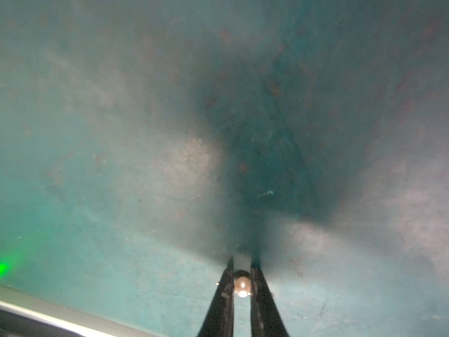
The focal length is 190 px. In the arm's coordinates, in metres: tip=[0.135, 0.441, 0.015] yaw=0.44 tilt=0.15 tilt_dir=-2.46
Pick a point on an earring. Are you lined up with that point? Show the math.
Earring: pixel (241, 285)
Going straight down, the gripper lands at: (237, 281)
Gap right in the image ~ 0.003 m
Gap up in the image ~ 0.002 m
Image right, in the arm's axes = (cos(yaw), sin(yaw)) = (cos(0.44), sin(0.44)) = (0.905, 0.426)
Image up, in the arm's axes = (-sin(yaw), cos(yaw)) = (-0.426, 0.905)
Move = gap right * image right + gap up * image up = 0.003 * (0.905, 0.426) + 0.002 * (-0.426, 0.905) = (0.002, 0.003) m
New position = tip + move = (0.135, 0.441) + (0.002, 0.003) = (0.137, 0.444) m
Distance to move = sqrt(0.002**2 + 0.003**2) = 0.004 m
Lined up (within 0.02 m)? 0.004 < 0.02, so yes
